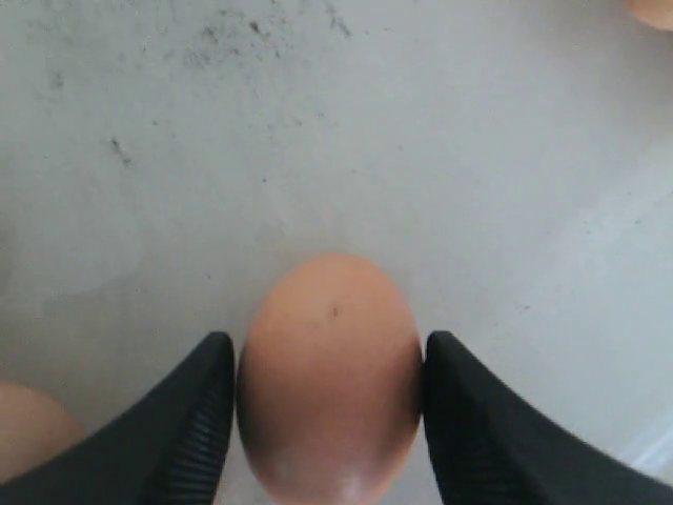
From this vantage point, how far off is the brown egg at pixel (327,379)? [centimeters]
10.5cm
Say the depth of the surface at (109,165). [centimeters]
12.8cm
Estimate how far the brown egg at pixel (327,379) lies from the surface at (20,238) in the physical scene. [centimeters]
8.2cm
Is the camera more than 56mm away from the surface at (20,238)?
yes
